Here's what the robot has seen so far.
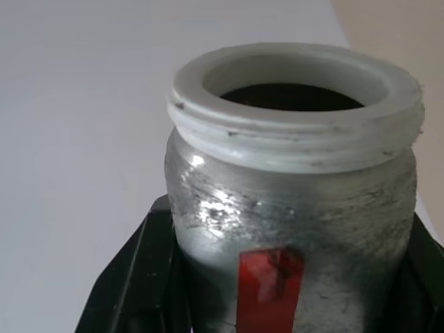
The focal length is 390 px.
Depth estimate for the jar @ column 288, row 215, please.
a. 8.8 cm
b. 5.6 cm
b.
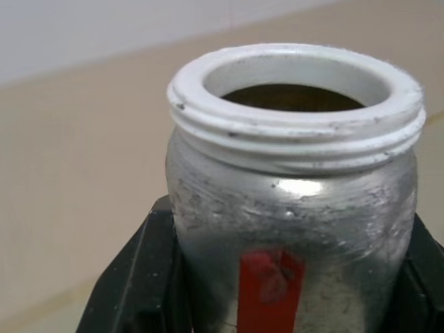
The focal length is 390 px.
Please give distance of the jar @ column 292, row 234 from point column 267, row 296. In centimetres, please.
1.2 cm
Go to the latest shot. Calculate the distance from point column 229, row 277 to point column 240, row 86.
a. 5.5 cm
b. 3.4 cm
b.
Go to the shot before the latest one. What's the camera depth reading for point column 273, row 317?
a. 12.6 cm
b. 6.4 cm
b.
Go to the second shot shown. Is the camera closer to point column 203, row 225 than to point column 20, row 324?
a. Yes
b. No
a.
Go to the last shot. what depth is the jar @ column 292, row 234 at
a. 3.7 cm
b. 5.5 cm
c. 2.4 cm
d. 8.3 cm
b.
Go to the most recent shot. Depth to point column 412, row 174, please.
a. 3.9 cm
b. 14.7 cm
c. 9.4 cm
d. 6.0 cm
d.
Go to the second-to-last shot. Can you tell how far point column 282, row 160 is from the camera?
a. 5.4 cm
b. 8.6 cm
a.
